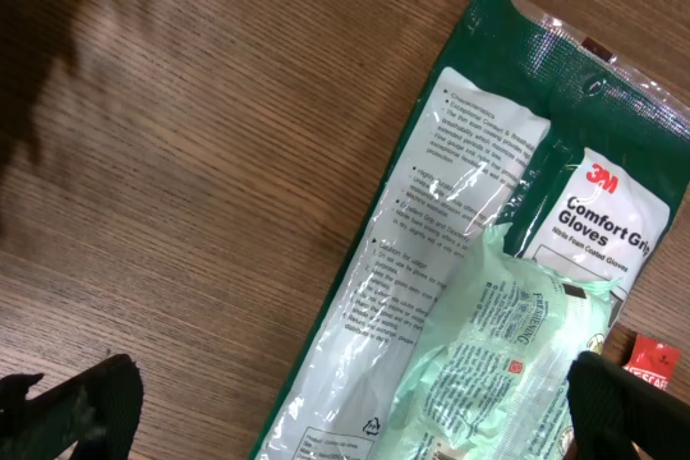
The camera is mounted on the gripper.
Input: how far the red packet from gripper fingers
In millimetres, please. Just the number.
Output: 181
